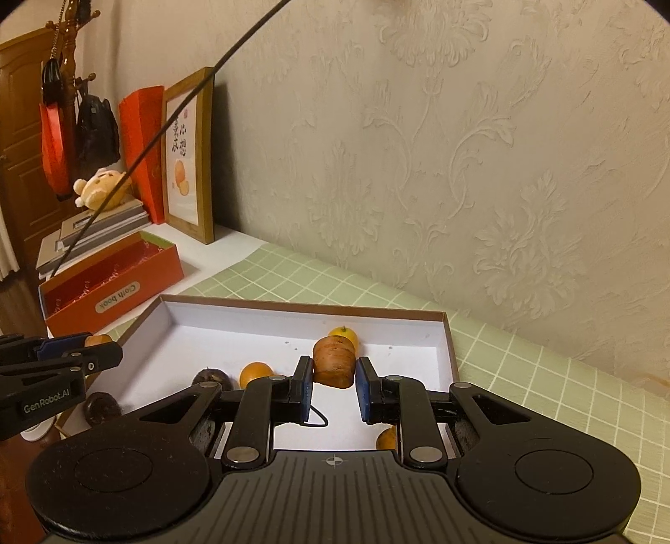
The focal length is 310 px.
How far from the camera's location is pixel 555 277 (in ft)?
0.910

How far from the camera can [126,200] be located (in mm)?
729

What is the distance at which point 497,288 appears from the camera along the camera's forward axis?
33.4 centimetres

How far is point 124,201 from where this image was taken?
728 millimetres

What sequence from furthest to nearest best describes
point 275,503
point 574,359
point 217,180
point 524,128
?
point 217,180, point 574,359, point 524,128, point 275,503

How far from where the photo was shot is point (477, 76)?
238mm

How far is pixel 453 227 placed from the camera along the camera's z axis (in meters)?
0.342

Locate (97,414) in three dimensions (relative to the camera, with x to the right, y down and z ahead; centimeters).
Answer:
(-21.9, 11.6, 21.2)

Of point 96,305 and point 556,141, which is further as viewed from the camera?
point 96,305

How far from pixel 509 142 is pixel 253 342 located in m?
0.344

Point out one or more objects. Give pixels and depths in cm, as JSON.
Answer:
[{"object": "similar ridged chunk", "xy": [334, 360], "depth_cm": 13.3}]

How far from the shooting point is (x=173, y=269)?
17.60 inches

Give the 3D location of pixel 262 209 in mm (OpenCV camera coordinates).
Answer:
(-131, -146, 561)

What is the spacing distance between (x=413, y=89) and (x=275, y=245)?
37.6 centimetres

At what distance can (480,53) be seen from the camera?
0.728ft

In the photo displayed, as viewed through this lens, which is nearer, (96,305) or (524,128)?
(524,128)

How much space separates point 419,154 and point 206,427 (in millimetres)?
344

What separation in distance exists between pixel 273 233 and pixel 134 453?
54.5cm
